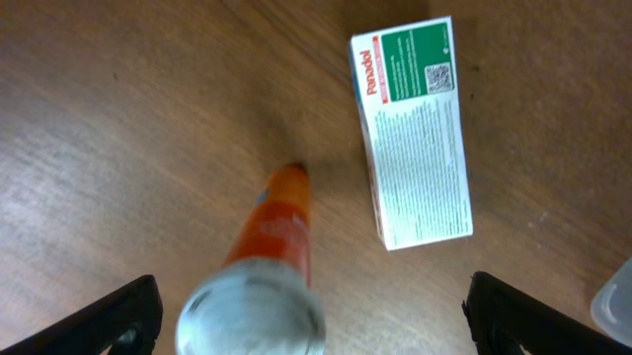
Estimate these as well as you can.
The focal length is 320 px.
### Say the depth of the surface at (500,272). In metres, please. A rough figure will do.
0.22 m

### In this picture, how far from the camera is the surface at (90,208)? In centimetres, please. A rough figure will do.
21 cm

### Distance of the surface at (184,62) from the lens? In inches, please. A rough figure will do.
7 in

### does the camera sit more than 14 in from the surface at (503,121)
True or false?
false

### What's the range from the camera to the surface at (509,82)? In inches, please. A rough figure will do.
8 in

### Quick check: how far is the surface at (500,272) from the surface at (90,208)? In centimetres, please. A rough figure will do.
28 cm

